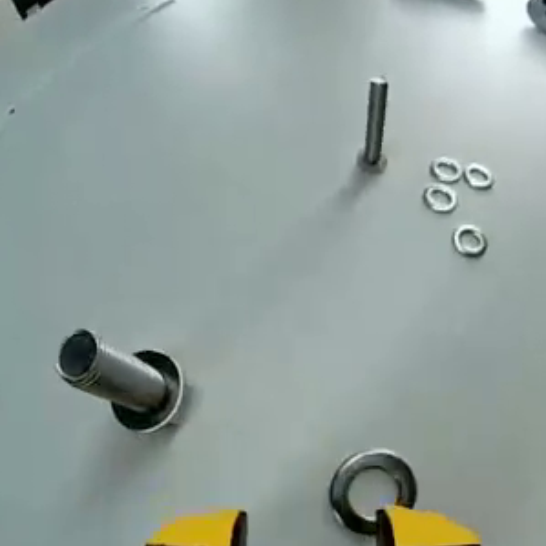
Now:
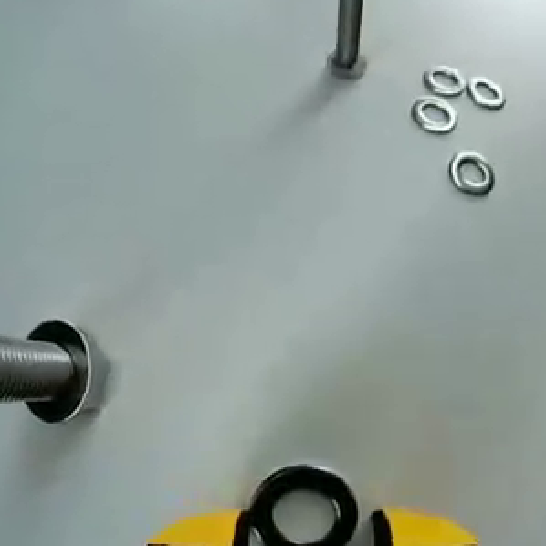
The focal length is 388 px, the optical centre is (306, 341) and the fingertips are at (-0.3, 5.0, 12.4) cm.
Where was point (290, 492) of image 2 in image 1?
[363, 473]
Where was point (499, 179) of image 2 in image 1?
[492, 244]
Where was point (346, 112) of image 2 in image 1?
[371, 199]
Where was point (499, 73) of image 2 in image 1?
[489, 159]
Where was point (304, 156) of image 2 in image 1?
[343, 233]
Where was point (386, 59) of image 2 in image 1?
[401, 155]
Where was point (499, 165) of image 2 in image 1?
[491, 233]
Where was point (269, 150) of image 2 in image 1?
[316, 229]
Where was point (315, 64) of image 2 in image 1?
[346, 161]
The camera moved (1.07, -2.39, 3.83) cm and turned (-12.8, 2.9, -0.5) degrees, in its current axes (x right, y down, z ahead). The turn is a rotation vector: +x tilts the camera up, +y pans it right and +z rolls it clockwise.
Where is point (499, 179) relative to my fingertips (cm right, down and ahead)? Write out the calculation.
In image 1: (492, 244)
Lens distortion: too large to triangulate
Estimated depth: about 13.0 cm
Right of the camera: about 7.6 cm
Down from the camera: about -6.4 cm
Offset = (right, down, depth) - fingertips = (7.6, -6.4, 13.0) - (-0.3, 5.0, 12.4) = (7.9, -11.4, 0.6) cm
Would the fingertips close on that exact spot? no
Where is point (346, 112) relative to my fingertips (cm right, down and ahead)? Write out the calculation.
In image 1: (371, 199)
Lens distortion: too large to triangulate
Estimated depth: about 13.3 cm
Right of the camera: about 1.5 cm
Down from the camera: about -9.0 cm
Offset = (right, down, depth) - fingertips = (1.5, -9.0, 13.3) - (-0.3, 5.0, 12.4) = (1.8, -14.0, 0.9) cm
Would the fingertips close on that exact spot? no
